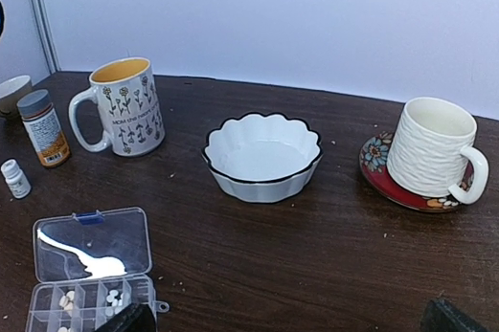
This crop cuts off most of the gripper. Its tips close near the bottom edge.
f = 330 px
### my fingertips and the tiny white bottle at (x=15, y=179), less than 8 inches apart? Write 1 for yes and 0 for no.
0

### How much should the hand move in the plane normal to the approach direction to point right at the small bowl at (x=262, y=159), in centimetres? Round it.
3 centimetres left / 9 centimetres down

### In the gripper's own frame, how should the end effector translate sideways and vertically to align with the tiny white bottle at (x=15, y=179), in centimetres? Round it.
36 centimetres left / 8 centimetres down

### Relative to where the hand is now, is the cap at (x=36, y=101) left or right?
left

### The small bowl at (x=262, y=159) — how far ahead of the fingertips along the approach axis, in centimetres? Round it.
31 centimetres

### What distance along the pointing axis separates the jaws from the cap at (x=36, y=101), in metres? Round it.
0.28 metres

